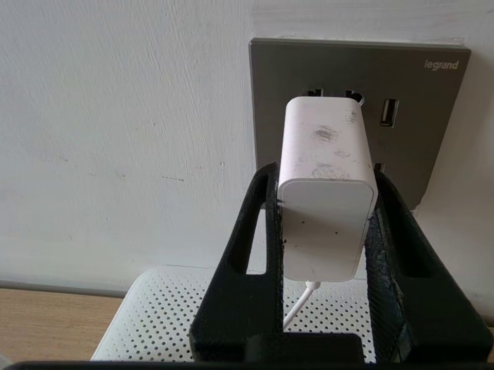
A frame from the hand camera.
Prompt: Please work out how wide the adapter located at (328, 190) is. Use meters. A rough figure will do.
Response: 0.03 meters

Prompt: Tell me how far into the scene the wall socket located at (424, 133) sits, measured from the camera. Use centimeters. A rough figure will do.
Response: 15 centimeters

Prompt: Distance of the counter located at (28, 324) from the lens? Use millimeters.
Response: 255 millimeters

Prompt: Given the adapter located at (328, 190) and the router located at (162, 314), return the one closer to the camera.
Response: the adapter

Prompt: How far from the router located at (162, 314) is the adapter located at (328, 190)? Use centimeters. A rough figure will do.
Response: 17 centimeters

